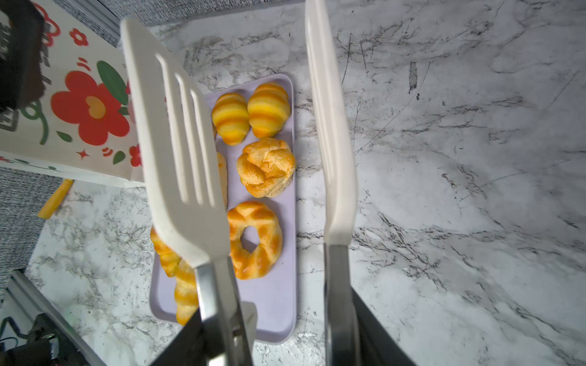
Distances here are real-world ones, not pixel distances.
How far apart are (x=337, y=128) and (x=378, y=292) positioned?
0.25 metres

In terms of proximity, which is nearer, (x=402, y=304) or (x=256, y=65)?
(x=402, y=304)

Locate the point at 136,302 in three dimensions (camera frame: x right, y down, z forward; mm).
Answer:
(-272, 219, 377)

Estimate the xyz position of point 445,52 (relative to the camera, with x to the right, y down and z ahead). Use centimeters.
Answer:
(21.6, -15.4, 27.4)

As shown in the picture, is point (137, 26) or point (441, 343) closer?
point (137, 26)

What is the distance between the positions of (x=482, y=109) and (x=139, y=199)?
593mm

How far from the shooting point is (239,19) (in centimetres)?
44.7

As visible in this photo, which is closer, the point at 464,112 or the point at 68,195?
the point at 464,112

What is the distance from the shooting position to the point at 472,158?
0.24m

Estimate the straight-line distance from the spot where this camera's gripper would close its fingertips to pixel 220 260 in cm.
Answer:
3.8

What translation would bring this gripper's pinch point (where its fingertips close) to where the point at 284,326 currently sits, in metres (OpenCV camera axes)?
(0.002, 0.136, 0.175)

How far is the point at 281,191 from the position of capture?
12.17 inches

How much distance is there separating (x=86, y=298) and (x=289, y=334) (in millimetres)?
457

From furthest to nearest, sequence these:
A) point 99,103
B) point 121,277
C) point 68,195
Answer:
point 68,195
point 121,277
point 99,103

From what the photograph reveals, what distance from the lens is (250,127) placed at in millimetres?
363

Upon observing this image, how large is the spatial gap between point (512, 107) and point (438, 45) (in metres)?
0.12

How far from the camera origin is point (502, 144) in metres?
0.23

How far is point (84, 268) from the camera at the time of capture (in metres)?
0.45

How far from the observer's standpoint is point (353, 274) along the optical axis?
256 mm

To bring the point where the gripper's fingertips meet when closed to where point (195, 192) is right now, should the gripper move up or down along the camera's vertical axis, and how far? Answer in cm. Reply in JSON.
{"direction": "up", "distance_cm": 4.5}

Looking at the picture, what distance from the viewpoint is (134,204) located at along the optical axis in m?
0.44

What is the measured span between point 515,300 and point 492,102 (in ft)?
0.66

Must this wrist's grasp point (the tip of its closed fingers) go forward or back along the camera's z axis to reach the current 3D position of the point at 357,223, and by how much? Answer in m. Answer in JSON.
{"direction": "forward", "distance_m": 0.173}

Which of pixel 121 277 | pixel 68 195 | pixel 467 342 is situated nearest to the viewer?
pixel 467 342

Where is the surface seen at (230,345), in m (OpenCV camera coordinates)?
(-0.017, 0.050, 0.064)

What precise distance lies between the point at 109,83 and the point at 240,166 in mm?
280

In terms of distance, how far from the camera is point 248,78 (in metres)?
0.40
